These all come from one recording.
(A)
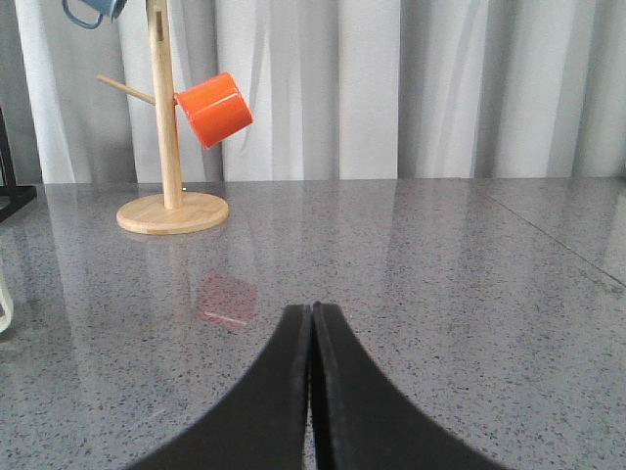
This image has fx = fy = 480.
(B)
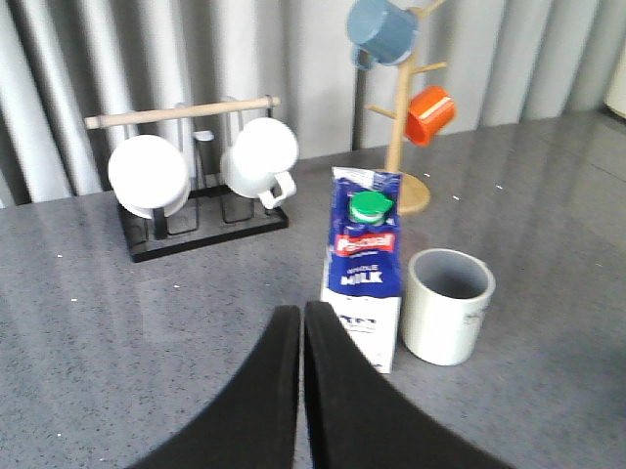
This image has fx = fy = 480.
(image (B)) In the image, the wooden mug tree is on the right.
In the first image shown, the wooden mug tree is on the left.
